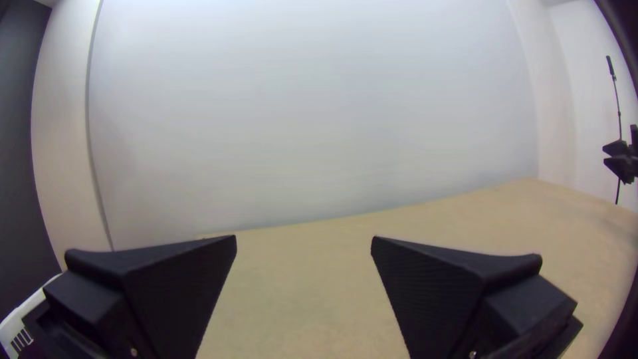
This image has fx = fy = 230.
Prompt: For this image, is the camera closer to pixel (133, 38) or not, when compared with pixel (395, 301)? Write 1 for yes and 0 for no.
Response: 0

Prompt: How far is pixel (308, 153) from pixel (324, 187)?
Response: Around 0.098 m.

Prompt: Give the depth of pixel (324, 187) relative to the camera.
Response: Around 0.593 m.

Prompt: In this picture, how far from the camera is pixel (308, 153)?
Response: Around 0.569 m.

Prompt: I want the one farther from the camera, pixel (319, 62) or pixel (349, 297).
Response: Pixel (319, 62).

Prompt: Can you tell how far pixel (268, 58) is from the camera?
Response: Around 0.501 m.

